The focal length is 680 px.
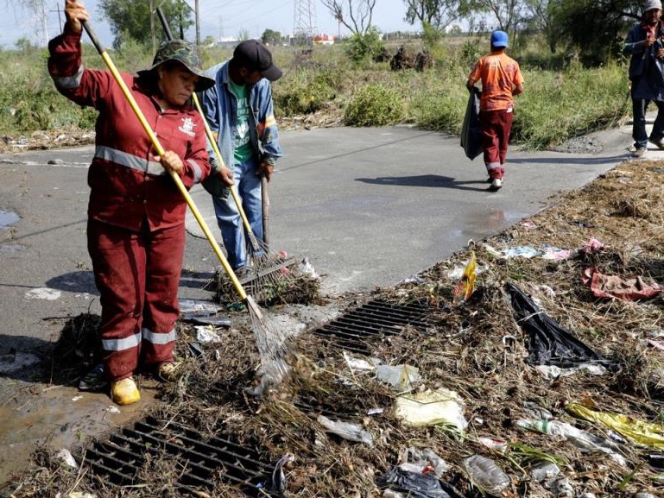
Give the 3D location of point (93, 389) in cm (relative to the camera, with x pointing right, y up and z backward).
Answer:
(-125, -74, -365)

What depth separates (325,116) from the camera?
1640 cm

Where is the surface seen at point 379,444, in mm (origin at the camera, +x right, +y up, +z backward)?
(209, -860, -2976)

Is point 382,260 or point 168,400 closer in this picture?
point 168,400

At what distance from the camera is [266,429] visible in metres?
3.11

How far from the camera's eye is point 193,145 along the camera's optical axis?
3588 mm

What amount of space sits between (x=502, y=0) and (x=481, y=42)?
62.7 ft

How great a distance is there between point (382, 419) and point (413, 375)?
46cm

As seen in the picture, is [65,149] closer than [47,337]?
No

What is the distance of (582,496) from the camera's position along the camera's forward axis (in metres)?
2.63

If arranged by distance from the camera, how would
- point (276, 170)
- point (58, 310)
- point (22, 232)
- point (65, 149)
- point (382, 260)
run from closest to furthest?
point (58, 310), point (382, 260), point (22, 232), point (276, 170), point (65, 149)

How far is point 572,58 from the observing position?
24.4 m

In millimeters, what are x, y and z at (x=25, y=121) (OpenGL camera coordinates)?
(-6985, 2918, -15874)

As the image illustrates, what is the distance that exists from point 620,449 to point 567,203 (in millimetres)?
4867

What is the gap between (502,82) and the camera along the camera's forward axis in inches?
314

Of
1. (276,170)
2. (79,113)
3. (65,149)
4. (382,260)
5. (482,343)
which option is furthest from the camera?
(79,113)

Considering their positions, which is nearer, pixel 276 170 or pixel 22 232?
pixel 22 232

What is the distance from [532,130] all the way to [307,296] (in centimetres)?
804

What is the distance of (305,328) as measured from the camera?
4.42 metres

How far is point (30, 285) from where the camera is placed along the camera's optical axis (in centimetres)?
539

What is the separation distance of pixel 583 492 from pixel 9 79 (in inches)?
791

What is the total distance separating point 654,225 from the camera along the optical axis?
623 centimetres

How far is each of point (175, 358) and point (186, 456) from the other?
90 cm
